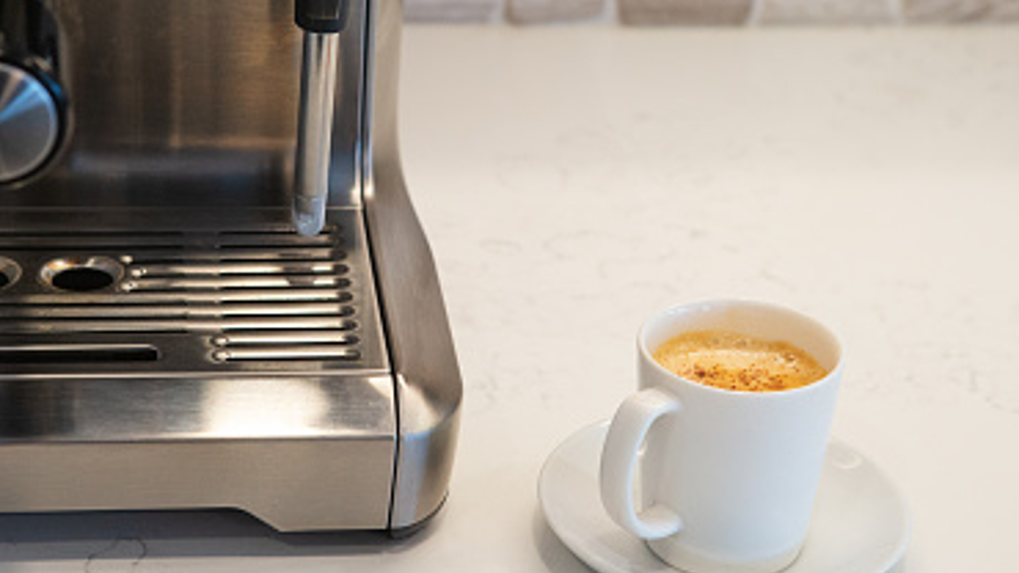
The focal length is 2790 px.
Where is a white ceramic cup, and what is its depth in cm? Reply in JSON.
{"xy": [720, 450], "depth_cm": 89.8}
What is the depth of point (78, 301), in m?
0.960
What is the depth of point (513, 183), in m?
1.234
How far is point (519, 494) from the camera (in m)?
0.979
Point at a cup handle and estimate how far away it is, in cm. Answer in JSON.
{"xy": [629, 464], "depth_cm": 89.6}
